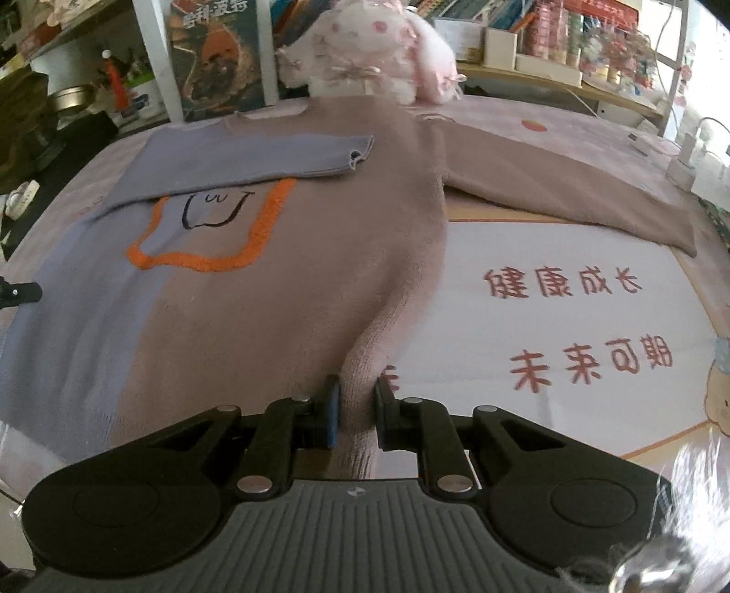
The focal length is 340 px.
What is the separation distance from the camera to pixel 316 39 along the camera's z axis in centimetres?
36.2

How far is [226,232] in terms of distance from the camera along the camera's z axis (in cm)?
24.7

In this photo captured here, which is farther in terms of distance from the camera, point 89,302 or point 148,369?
point 89,302

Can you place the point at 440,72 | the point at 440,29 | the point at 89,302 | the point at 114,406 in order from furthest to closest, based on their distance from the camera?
the point at 440,29 > the point at 440,72 > the point at 89,302 > the point at 114,406

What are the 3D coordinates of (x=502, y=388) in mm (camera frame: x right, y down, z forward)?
(78, 44, 162)

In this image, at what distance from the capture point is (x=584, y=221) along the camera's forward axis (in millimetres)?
236

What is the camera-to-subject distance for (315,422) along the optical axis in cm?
8.8

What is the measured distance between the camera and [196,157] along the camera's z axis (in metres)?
0.33

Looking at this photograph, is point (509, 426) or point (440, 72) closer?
point (509, 426)

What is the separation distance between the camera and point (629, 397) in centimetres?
14.5

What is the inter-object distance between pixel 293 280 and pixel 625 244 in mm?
273

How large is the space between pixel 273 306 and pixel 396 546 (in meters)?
0.17

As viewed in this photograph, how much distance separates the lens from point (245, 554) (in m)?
0.04

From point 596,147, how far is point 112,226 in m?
0.58

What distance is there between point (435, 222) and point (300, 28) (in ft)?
1.52

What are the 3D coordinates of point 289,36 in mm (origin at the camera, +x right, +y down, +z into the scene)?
(-105, -443, 428)

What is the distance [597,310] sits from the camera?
0.602 ft

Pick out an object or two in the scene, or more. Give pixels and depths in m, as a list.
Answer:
- pink plush toy [365, 49]: 0.342 m
- sweater [273, 283]: 0.210 m
